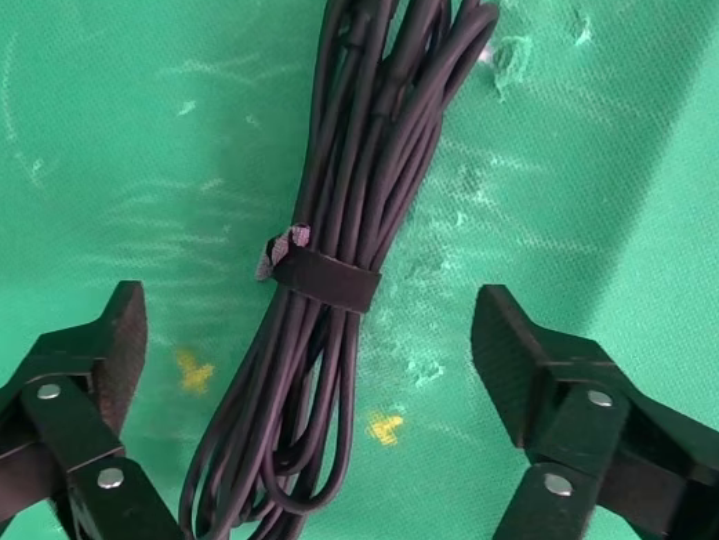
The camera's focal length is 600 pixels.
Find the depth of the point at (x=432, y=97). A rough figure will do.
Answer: 15 cm
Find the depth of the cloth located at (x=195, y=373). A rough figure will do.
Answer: 18 cm
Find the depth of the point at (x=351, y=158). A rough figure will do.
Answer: 15 cm
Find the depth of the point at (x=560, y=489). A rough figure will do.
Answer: 9 cm
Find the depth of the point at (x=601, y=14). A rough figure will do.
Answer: 17 cm
